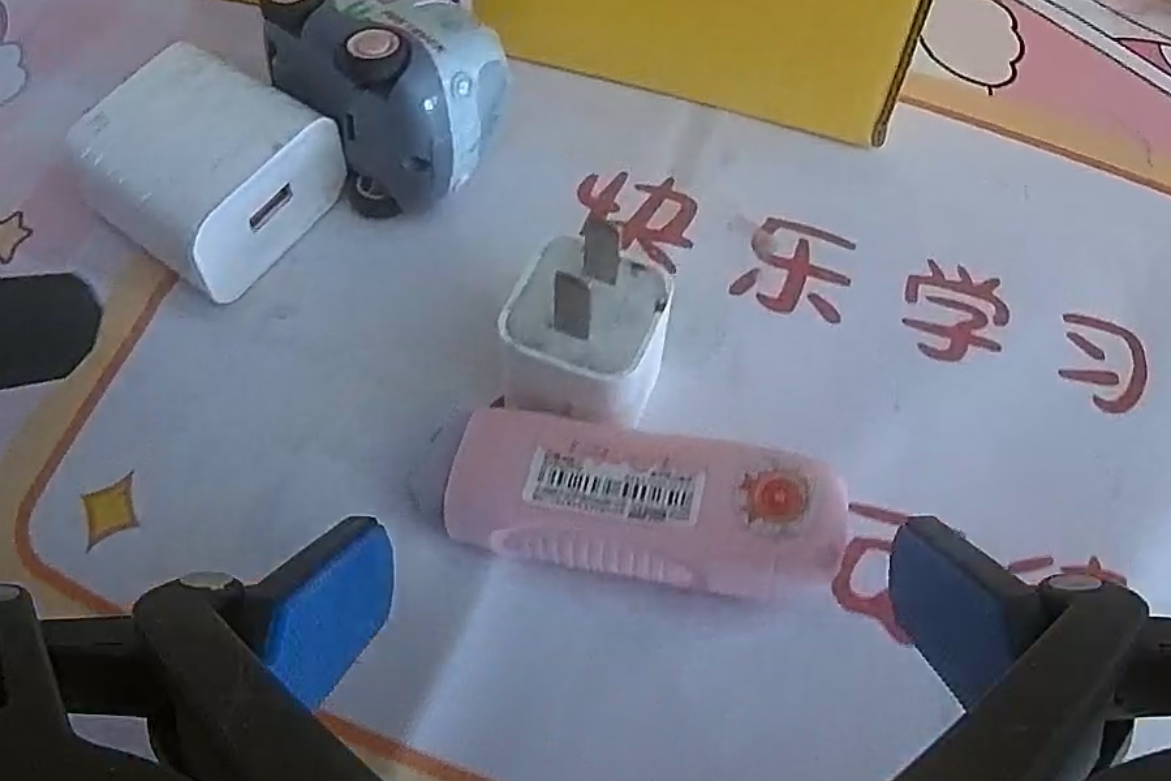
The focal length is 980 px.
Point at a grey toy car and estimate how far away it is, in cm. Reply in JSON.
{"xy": [396, 99], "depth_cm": 18.2}
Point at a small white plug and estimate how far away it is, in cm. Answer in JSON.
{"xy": [588, 343], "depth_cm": 16.2}
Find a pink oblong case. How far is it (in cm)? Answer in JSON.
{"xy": [644, 500], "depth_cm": 15.6}
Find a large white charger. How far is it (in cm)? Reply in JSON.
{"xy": [201, 171], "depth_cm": 18.0}
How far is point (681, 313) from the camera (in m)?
0.200
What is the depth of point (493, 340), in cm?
19.3
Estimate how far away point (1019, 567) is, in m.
0.170
